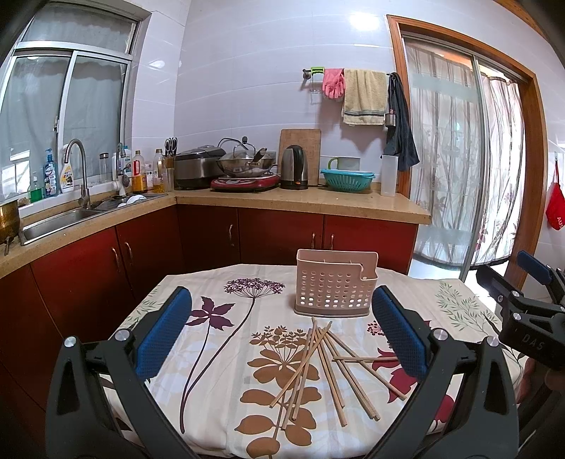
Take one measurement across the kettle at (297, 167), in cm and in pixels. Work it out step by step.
True size ≈ 13.7 cm
Endpoints: (280, 167), (307, 167)
Size in the image = 307 - 280 = 27 px
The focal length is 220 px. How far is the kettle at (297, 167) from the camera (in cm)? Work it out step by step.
Depth = focal length × true size / size in the image = 220 × 13.7 / 27 = 111.6 cm
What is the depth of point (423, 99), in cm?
110.6
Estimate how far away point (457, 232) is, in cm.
124.9
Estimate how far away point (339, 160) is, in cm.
109.5
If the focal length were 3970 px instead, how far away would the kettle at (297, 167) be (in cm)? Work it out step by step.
Depth = focal length × true size / size in the image = 3970 × 13.7 / 27 = 2014.4 cm
